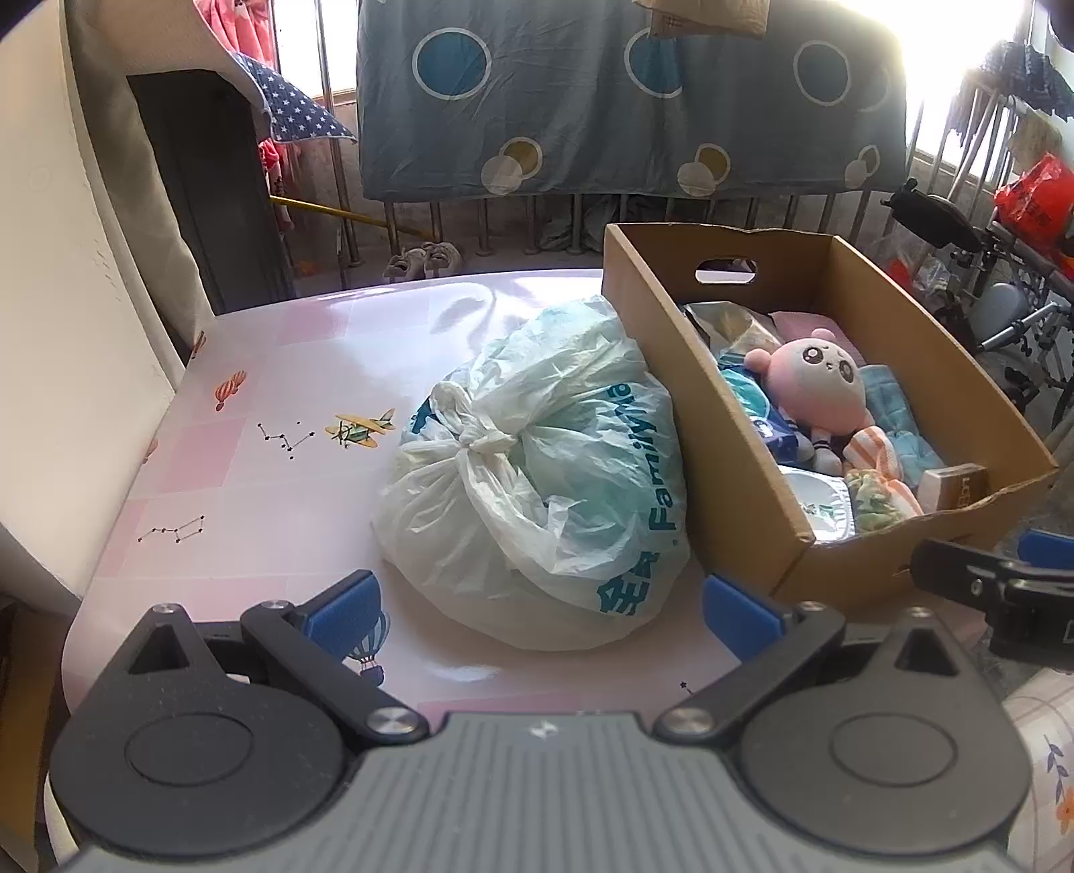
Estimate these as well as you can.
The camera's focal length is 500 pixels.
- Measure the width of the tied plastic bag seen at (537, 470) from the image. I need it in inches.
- About 7.9 in
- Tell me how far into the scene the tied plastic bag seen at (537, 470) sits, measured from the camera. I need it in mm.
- About 301 mm
